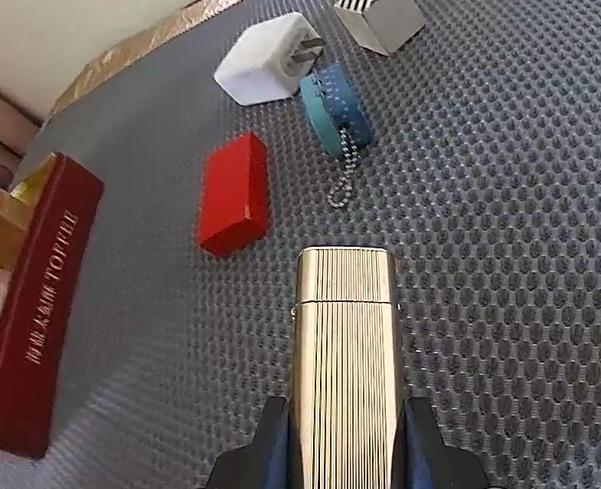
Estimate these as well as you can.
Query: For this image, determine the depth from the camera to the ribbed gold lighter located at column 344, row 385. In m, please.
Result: 0.109 m
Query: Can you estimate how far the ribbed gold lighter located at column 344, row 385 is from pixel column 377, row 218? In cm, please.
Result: 12.3 cm
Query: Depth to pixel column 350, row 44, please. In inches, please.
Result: 11.4 in
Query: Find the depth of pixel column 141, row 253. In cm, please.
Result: 30.1 cm
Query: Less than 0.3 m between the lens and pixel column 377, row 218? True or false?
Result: true
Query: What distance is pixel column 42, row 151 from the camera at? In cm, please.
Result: 65.5 cm
